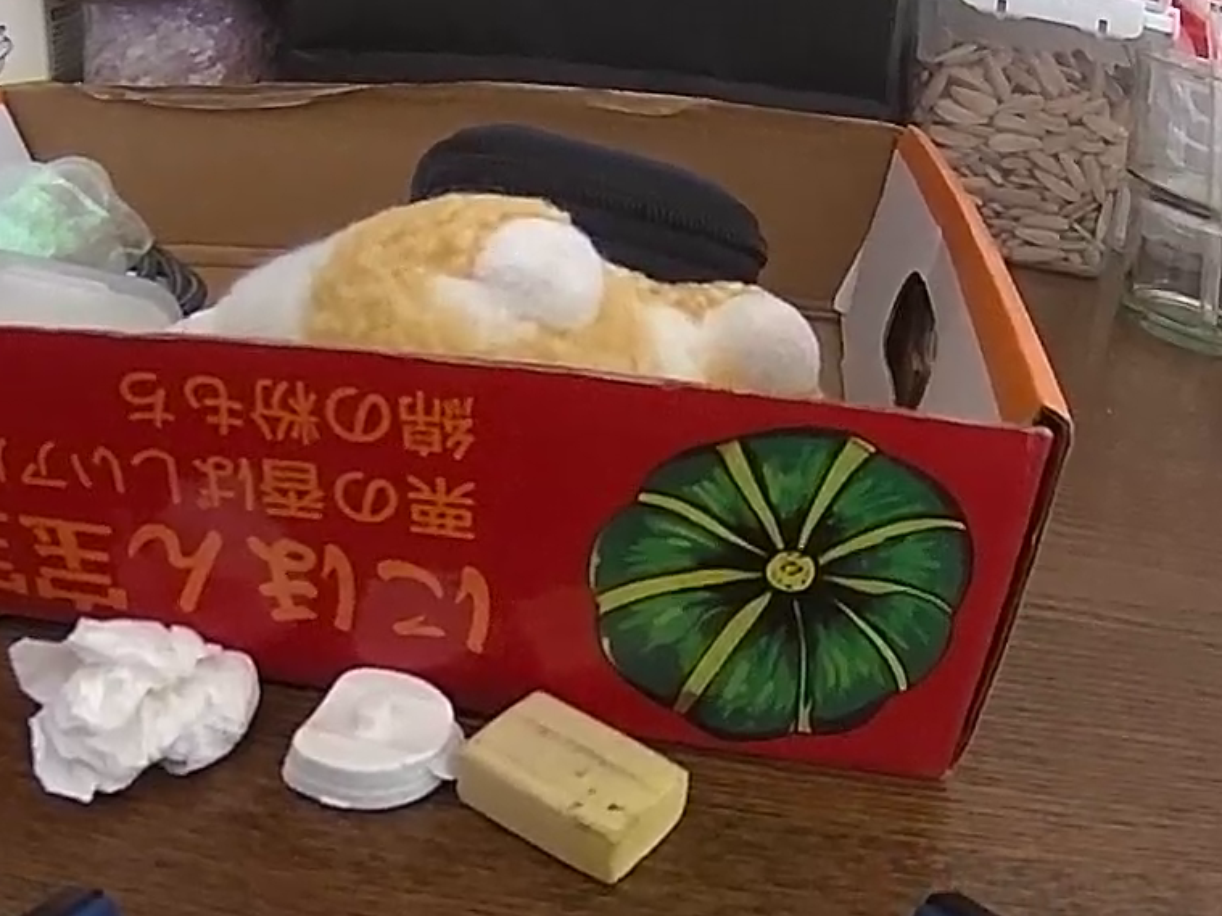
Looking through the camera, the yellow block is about 18 cm away.
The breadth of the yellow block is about 2 cm.
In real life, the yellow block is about 3 cm long.
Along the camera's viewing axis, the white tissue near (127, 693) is 18 cm out.
